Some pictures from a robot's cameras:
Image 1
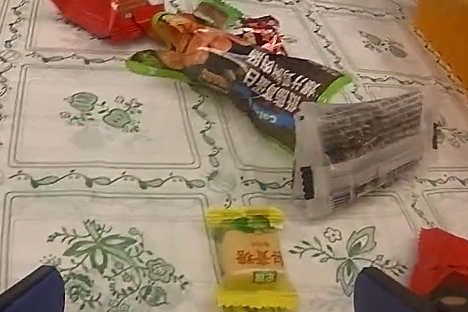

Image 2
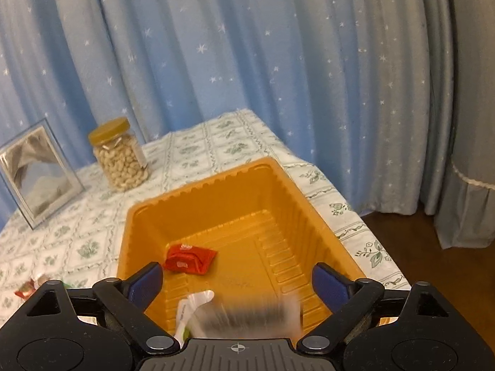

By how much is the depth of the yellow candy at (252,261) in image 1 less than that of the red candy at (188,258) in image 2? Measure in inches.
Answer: 4 inches.
